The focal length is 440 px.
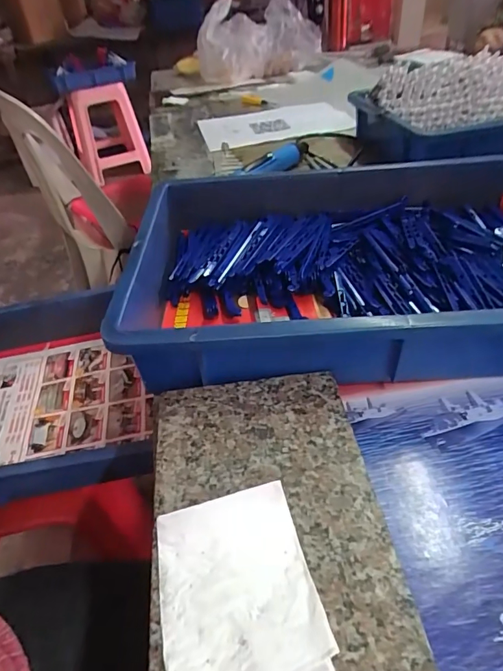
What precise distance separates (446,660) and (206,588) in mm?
124

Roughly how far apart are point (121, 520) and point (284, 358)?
398mm

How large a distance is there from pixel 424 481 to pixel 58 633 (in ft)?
0.99

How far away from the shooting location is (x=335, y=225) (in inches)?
20.73

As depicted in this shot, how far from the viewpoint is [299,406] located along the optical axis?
318mm

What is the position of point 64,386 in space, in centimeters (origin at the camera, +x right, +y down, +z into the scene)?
(-25.9, 7.1, 60.6)

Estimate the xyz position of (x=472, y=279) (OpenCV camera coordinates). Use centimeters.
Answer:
(20.2, -5.1, 40.4)

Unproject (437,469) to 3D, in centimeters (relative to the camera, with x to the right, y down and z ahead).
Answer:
(12.7, 9.1, 30.2)

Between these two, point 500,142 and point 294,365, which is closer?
point 294,365

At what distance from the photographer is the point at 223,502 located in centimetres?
25.5

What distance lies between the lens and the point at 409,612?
217 millimetres

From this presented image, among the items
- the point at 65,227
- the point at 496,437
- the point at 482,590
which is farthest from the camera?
the point at 65,227

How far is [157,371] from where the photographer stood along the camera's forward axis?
331 millimetres

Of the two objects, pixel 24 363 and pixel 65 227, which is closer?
pixel 24 363

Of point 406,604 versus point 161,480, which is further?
point 161,480

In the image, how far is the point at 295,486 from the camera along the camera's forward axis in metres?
0.27

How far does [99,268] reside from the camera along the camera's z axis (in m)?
1.10

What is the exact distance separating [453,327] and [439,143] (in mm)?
400

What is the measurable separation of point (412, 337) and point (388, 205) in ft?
0.92

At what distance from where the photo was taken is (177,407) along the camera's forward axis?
12.77 inches

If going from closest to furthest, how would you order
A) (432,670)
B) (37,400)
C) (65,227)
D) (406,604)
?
(432,670)
(406,604)
(37,400)
(65,227)

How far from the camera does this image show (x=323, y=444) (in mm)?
292

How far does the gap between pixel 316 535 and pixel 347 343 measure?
5.02 inches
